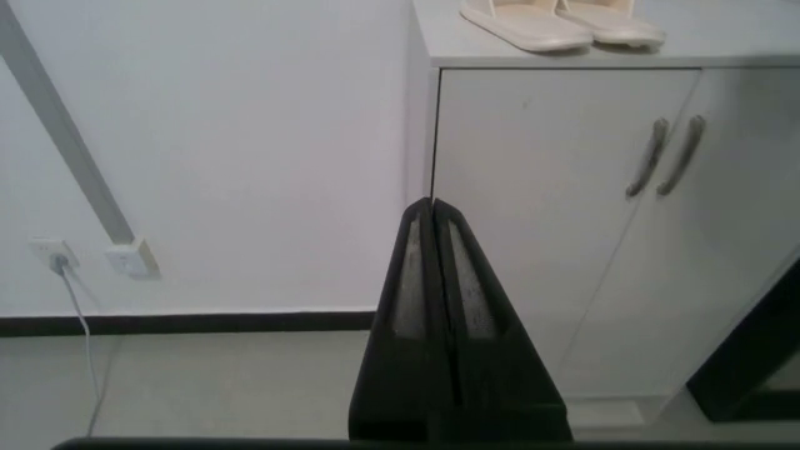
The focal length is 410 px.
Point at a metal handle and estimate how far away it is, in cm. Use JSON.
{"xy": [698, 123], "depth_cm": 34.8}
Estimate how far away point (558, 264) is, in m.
0.46
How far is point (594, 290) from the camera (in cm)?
49.0
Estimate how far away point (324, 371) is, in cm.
81.4
